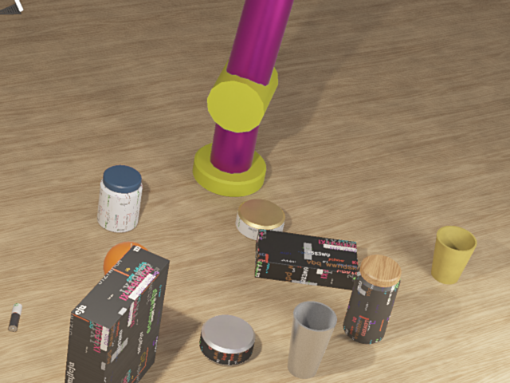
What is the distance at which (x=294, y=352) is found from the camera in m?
1.850

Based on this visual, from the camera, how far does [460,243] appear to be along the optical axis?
6.968 ft

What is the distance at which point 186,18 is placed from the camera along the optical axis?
272.7 centimetres

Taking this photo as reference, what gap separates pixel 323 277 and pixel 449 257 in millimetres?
219

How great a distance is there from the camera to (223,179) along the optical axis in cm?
220.2

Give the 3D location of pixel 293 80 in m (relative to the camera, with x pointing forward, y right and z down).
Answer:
(2.585, 0.082, -0.235)

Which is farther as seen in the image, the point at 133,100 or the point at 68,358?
the point at 133,100

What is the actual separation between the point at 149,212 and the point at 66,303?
0.930 ft

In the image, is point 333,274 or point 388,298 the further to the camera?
point 333,274

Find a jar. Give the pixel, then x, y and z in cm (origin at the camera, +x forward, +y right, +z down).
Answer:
[119, 199], at (203.8, -22.7, 1.3)

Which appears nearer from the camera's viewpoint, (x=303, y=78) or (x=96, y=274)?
(x=96, y=274)

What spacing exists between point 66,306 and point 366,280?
0.475 m

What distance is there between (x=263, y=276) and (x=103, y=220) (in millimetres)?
290

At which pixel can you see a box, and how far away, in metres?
(119, 321), 1.627 metres

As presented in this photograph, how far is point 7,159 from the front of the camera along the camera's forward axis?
7.236ft

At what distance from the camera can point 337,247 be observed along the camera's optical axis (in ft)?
6.858

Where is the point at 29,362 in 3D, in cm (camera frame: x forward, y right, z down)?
(181.3, -33.7, 25.5)

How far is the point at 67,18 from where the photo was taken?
264.3 cm

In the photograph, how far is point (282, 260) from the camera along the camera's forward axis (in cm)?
203.9
